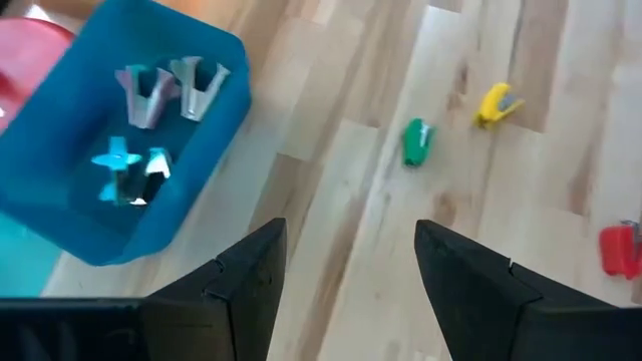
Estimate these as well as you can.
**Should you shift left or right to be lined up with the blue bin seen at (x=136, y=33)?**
left

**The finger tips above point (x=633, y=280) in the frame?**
yes

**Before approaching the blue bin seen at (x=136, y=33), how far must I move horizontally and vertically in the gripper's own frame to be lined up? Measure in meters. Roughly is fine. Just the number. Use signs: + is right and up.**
-0.18, 0.08

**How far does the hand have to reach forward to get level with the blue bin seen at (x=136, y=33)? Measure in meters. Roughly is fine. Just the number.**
0.22

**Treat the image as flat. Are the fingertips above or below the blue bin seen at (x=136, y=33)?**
below

